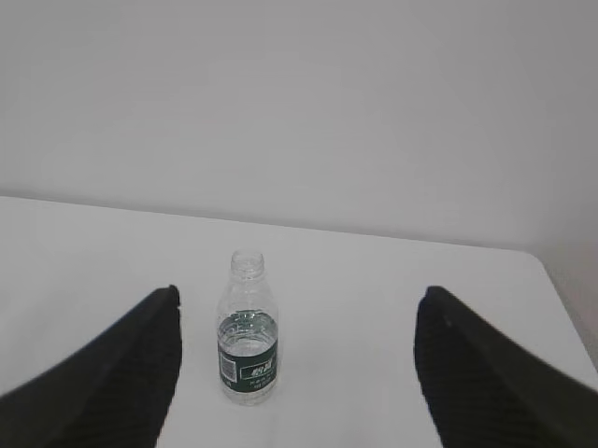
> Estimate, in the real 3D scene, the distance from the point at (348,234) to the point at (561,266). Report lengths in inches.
About 13.3 inches
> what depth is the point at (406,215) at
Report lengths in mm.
About 727 millimeters
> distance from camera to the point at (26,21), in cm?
About 62.4 centimeters
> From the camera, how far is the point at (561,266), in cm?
About 73.0 centimeters
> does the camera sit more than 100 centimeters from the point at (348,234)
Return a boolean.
False
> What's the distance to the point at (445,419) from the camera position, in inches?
About 3.9 inches
